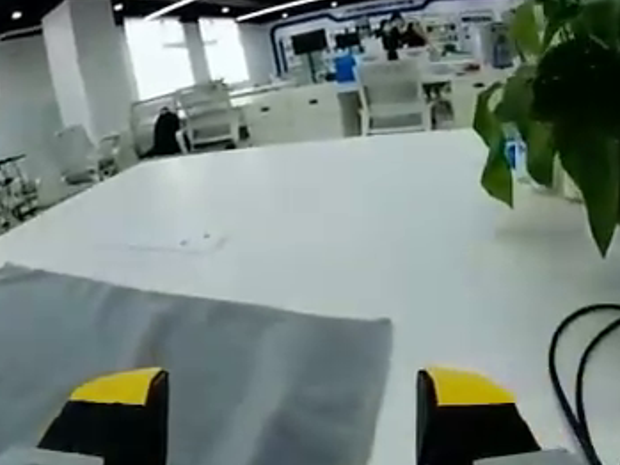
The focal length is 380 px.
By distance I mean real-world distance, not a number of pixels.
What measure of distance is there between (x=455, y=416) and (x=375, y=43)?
354.3cm

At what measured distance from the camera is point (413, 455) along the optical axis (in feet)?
0.618

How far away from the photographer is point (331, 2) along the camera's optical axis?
5536 mm

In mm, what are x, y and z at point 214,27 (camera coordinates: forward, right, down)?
(5710, -1639, -3585)

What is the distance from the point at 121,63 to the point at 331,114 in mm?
3295

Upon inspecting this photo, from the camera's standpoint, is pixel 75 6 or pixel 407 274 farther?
pixel 75 6

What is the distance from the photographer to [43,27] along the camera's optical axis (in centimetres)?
346.3

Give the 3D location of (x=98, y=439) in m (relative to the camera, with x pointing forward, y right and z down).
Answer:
(0.062, -0.044, 0.046)

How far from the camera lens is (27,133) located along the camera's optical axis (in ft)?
12.552

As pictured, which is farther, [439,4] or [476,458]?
[439,4]

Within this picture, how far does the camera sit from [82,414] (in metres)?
0.069

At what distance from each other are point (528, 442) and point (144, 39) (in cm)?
629.4

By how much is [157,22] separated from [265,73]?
80.83 inches

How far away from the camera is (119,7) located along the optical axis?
437.6 centimetres

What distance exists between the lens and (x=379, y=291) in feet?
1.133

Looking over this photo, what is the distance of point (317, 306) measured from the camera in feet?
1.127

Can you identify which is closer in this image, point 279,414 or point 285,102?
point 279,414
